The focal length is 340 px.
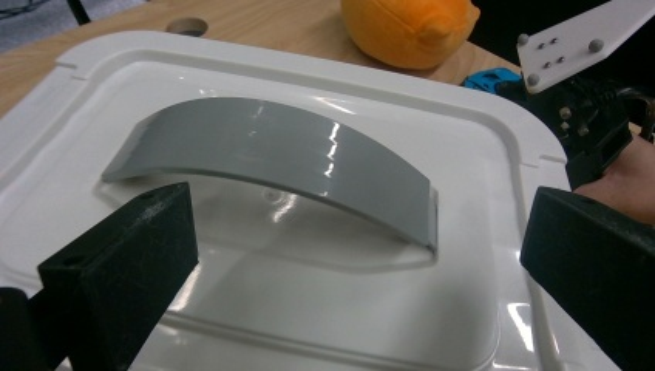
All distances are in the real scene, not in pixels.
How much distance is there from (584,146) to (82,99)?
0.29 meters

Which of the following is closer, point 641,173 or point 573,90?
point 573,90

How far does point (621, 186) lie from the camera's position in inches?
9.46

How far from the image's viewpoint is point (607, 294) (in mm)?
69

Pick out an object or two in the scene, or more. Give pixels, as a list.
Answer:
- lid [402, 309]
- arched grey handle [269, 155]

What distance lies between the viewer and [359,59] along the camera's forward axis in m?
0.40

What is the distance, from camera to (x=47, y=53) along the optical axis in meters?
0.37

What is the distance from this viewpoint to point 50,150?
0.511ft

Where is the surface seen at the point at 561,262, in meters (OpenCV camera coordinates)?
(0.056, 0.018, 0.080)

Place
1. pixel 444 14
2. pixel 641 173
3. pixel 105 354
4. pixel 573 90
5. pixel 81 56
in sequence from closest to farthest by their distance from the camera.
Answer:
pixel 105 354 → pixel 81 56 → pixel 573 90 → pixel 641 173 → pixel 444 14

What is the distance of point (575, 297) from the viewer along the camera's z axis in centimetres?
7.7

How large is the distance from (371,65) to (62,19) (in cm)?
166.7

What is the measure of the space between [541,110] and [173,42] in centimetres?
23.1

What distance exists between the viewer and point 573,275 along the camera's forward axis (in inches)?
3.02

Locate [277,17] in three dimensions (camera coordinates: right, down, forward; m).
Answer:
(-0.066, -0.221, 0.438)

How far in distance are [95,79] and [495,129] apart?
8.60 inches

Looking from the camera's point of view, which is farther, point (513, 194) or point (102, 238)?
point (513, 194)

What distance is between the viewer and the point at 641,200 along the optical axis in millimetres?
237
